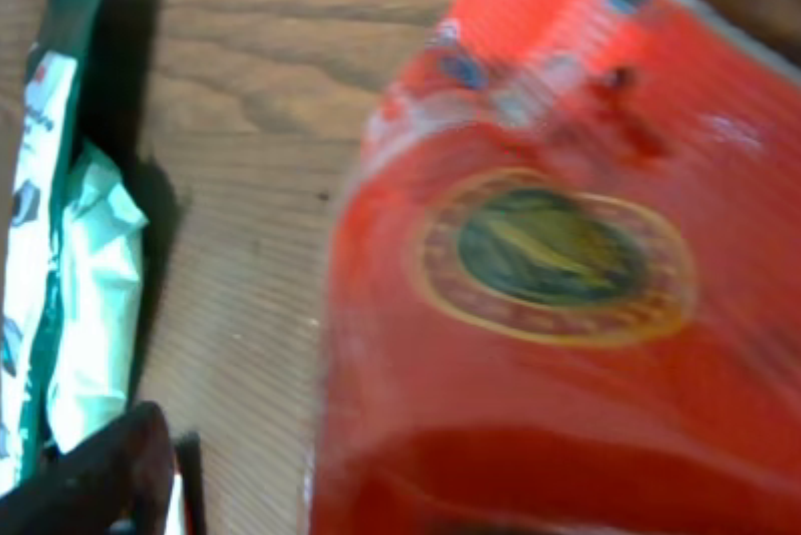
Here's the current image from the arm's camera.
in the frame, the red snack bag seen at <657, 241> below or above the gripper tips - Above.
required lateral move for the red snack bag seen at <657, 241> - Right.
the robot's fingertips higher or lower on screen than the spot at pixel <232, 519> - Higher.
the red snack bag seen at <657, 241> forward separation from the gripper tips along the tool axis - 0.019 metres.
